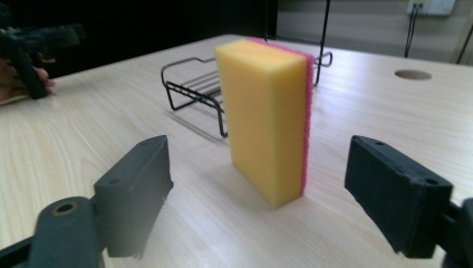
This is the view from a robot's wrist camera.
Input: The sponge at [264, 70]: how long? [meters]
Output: Roughly 0.117m
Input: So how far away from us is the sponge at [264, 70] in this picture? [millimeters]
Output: Roughly 128mm
